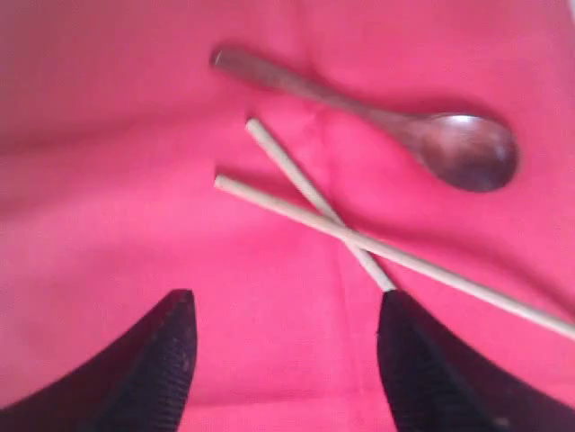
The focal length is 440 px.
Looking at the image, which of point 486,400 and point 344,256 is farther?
point 344,256

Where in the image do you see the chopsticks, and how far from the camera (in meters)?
[345,235], 0.236 meters

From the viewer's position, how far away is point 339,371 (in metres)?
0.234

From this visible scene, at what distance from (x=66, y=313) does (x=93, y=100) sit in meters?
0.124

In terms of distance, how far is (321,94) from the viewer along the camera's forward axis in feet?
0.820

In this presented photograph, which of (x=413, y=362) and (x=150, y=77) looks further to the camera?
(x=150, y=77)

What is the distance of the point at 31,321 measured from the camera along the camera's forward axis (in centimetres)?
25.3

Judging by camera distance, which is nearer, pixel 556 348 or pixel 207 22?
pixel 556 348

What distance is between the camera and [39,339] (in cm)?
25.1

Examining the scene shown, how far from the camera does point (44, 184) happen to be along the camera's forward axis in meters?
0.260

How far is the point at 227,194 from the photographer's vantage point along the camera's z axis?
0.249 m

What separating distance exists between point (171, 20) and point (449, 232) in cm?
20.1

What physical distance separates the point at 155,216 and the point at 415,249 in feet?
0.475

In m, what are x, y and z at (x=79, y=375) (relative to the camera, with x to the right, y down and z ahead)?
(-0.035, 0.030, 0.076)

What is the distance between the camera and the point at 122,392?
0.232ft

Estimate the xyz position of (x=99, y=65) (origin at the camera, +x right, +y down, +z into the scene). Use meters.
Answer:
(-0.111, -0.079, 0.267)

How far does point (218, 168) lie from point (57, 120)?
0.336ft

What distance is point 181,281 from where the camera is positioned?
247mm
